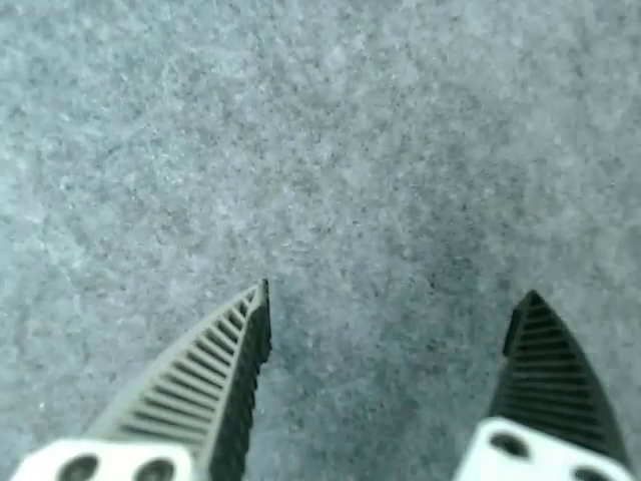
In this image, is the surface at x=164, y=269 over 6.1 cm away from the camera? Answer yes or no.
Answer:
yes
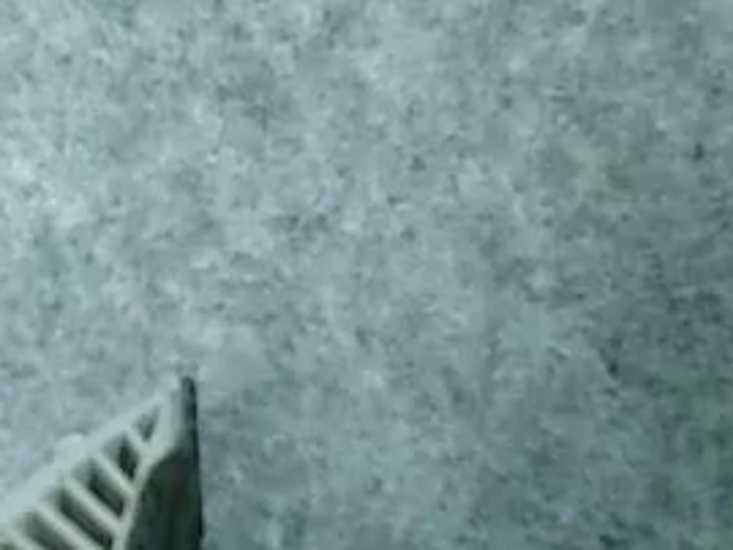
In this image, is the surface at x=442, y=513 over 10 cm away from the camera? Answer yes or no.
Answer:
yes
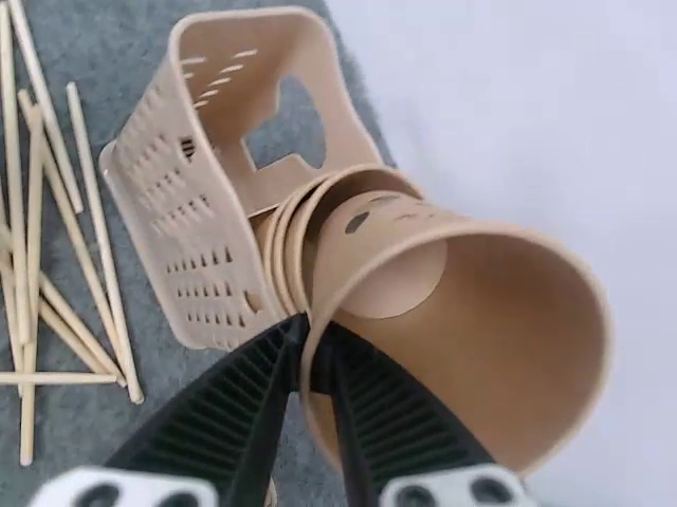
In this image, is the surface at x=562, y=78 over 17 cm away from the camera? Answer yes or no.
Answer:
yes
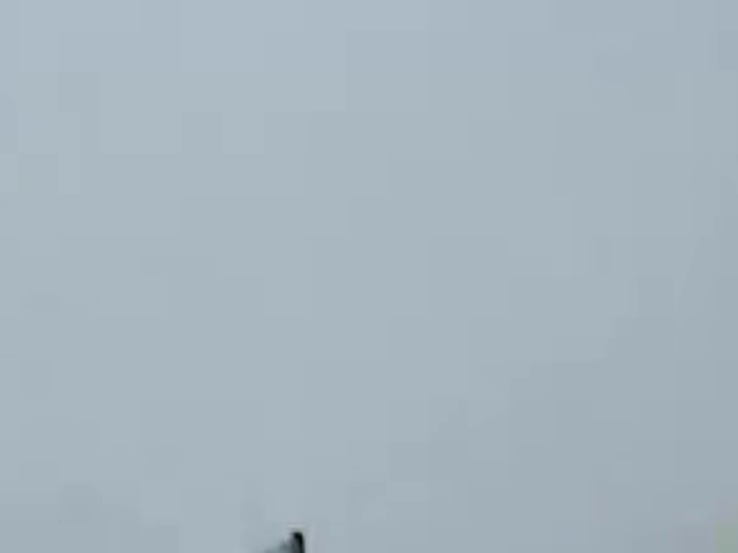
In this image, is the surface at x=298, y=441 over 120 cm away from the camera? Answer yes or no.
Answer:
no
